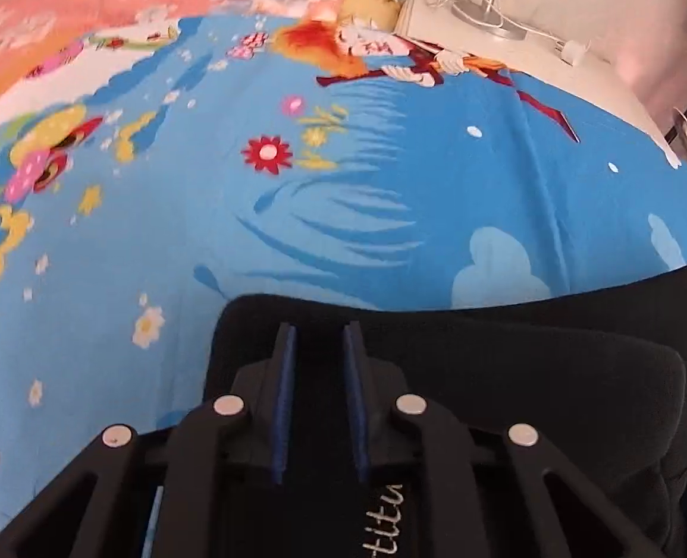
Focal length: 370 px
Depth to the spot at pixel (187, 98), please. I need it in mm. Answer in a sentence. Relative to the camera, the spot at pixel (187, 98) sits at a depth of 238 mm.
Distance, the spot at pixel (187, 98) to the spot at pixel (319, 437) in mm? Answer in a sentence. In the real scene, the spot at pixel (187, 98) and the spot at pixel (319, 437) are separated by 253 mm, point to point.
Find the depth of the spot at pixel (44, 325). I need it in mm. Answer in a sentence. In this image, the depth of the spot at pixel (44, 325) is roughly 140 mm.
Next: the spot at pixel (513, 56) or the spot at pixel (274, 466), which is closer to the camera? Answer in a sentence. Weighing the spot at pixel (513, 56) against the spot at pixel (274, 466) for camera distance, the nearer is the spot at pixel (274, 466).
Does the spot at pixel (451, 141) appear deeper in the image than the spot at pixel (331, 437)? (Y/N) Y
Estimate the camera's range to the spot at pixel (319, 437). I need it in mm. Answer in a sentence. Measured from the camera, the spot at pixel (319, 437) is 115 mm away.
